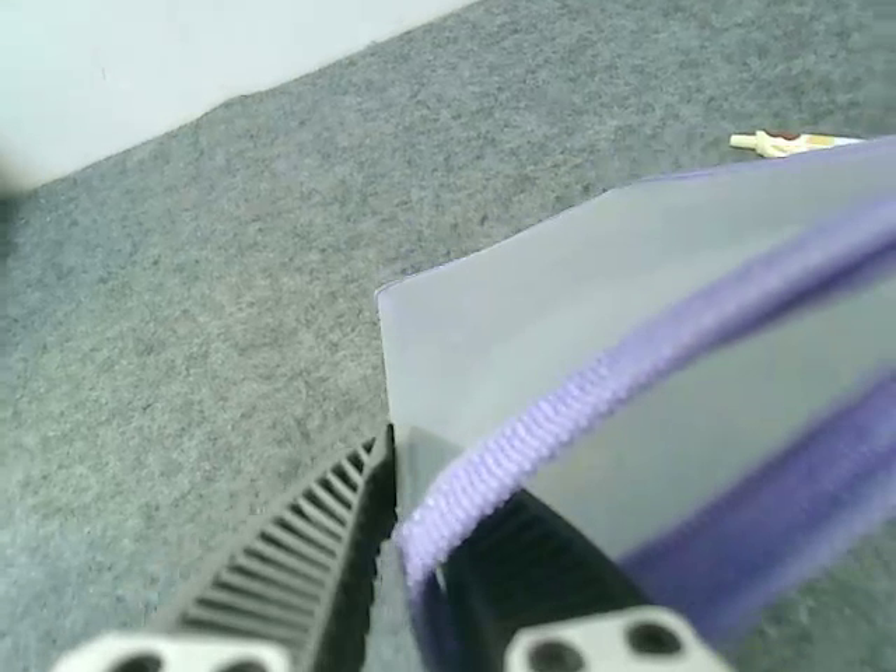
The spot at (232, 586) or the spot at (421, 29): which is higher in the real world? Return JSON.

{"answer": "spot at (232, 586)"}

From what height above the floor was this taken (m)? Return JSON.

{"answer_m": 0.244}

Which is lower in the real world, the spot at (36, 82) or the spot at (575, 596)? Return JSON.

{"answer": "spot at (36, 82)"}

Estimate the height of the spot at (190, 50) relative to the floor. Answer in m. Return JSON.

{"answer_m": 0.042}

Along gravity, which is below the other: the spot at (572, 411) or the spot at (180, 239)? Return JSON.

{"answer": "spot at (180, 239)"}

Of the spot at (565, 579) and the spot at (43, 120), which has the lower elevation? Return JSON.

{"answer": "spot at (43, 120)"}

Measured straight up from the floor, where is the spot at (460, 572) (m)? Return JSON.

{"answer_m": 0.155}

